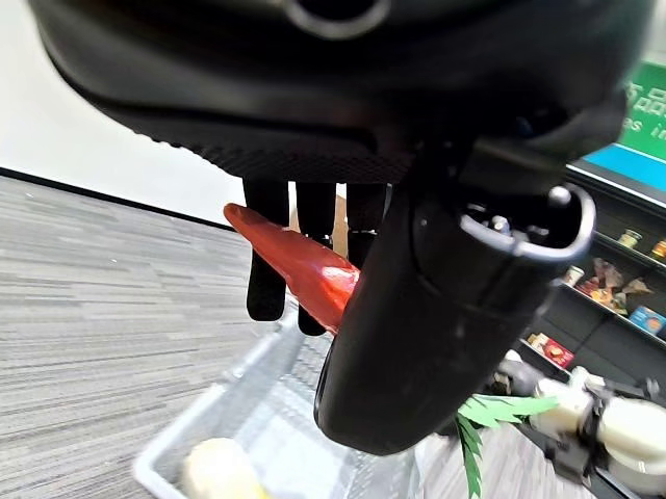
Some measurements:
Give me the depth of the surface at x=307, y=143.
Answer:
~6.1 centimeters
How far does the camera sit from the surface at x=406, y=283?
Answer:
~6.3 centimeters
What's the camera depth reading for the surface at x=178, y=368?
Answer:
~101.6 centimeters
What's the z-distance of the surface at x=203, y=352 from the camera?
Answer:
~113.6 centimeters
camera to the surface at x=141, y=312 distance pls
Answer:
~114.1 centimeters
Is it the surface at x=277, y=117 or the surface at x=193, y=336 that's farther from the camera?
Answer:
the surface at x=193, y=336
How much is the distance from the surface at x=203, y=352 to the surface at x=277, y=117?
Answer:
~124.5 centimeters
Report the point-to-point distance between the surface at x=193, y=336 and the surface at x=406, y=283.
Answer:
~129.0 centimeters
